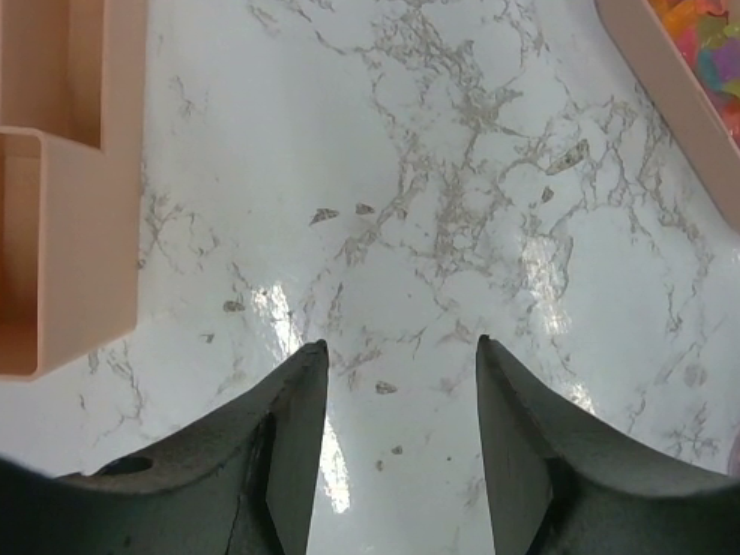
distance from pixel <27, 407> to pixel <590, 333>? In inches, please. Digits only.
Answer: 11.2
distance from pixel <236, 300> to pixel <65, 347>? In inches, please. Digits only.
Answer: 3.5
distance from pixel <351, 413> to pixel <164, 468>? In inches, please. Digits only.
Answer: 9.1
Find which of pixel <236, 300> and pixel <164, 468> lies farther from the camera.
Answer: pixel <236, 300>
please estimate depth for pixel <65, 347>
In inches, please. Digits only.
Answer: 8.6
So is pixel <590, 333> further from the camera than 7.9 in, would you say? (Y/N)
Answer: Y
